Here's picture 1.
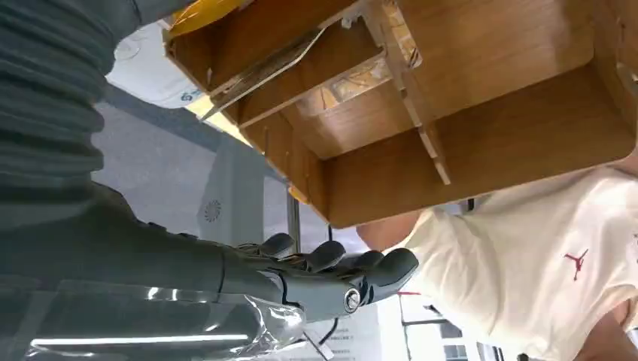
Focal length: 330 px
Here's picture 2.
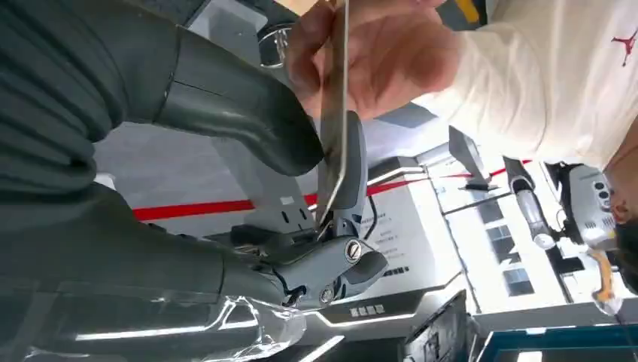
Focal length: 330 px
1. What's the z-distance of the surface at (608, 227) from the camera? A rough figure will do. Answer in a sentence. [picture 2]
That's 1354mm.
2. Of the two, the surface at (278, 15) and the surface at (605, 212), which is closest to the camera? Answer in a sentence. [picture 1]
The nearer one is the surface at (278, 15).
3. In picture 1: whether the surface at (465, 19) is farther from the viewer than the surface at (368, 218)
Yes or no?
No
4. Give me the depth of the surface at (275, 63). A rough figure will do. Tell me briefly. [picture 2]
Approximately 1947mm.
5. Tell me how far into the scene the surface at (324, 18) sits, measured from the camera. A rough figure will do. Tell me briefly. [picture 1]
153mm from the camera.
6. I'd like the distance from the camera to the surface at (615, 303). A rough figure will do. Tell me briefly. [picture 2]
Looks like 1371mm.
